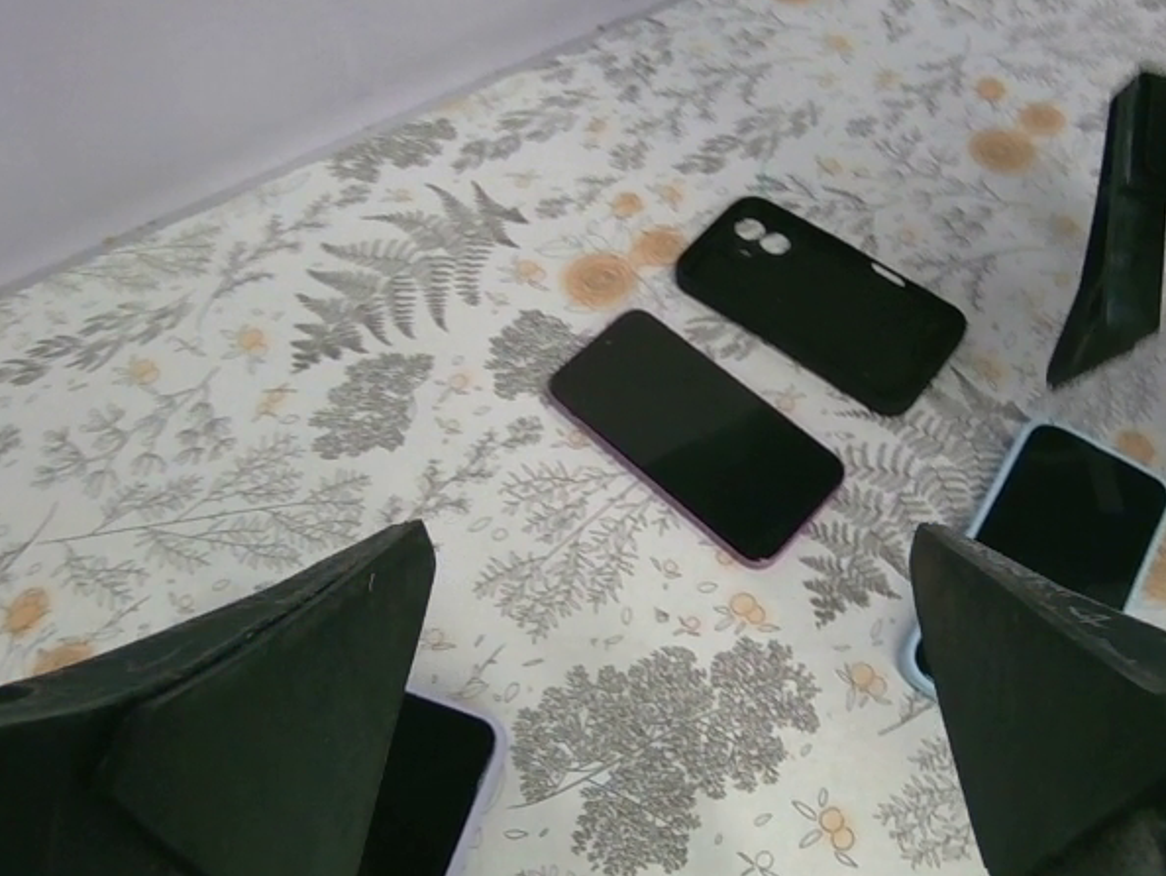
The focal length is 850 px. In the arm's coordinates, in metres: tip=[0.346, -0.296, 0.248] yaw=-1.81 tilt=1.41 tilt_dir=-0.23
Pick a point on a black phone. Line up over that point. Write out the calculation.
Black phone: at (727, 458)
Going straight down, the gripper lands at: (670, 769)
Error right in the picture: about 0.027 m
Error up in the picture: about 0.140 m
Picture right, in the arm's axes = (cos(yaw), sin(yaw)) = (cos(-1.81), sin(-1.81)) = (-0.237, -0.972)
Picture up, in the arm's axes = (-sin(yaw), cos(yaw)) = (0.972, -0.237)
Move = error right * picture right + error up * picture up = 0.027 * (-0.237, -0.972) + 0.140 * (0.972, -0.237) = (0.130, -0.059) m
Target = tip + move = (0.346, -0.296) + (0.130, -0.059) = (0.476, -0.355) m
Length of the move = sqrt(0.130^2 + (-0.059)^2) = 0.143 m
Lined up before moving (within 0.02 m)? 0.143 >= 0.02, so no
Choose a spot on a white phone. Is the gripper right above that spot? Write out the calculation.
White phone: at (1074, 515)
Going straight down, the gripper lands at: (670, 769)
Error right in the picture: about 0.188 m
Error up in the picture: about 0.110 m
Picture right, in the arm's axes = (cos(yaw), sin(yaw)) = (cos(-1.81), sin(-1.81)) = (-0.237, -0.972)
Picture up, in the arm's axes = (-sin(yaw), cos(yaw)) = (0.972, -0.237)
Move = error right * picture right + error up * picture up = 0.188 * (-0.237, -0.972) + 0.110 * (0.972, -0.237) = (0.062, -0.209) m
Target = tip + move = (0.346, -0.296) + (0.062, -0.209) = (0.408, -0.505) m
Length of the move = sqrt(0.062^2 + (-0.209)^2) = 0.218 m
Lined up (within 0.02 m)? 0.218 >= 0.02, so no
